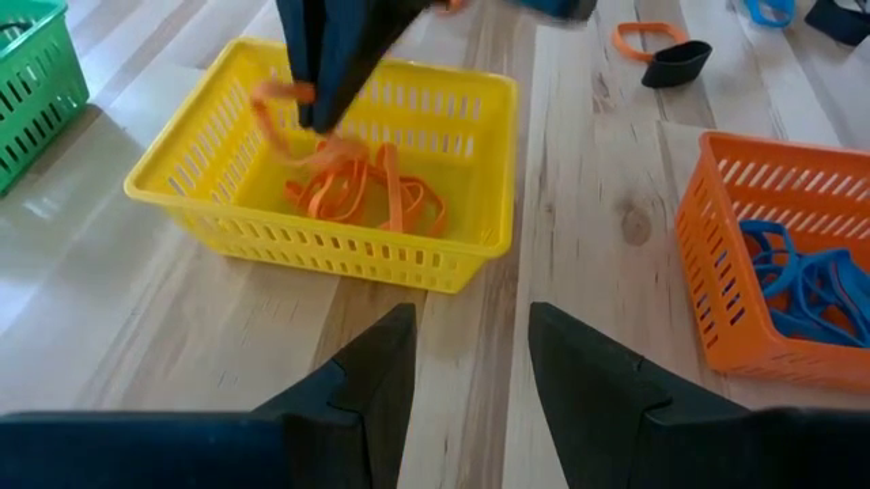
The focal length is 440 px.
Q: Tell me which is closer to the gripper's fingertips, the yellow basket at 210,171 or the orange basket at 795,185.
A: the yellow basket
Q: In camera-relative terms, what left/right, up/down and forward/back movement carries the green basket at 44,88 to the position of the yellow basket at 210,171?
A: right: 10.5 centimetres, down: 5.0 centimetres and back: 2.6 centimetres
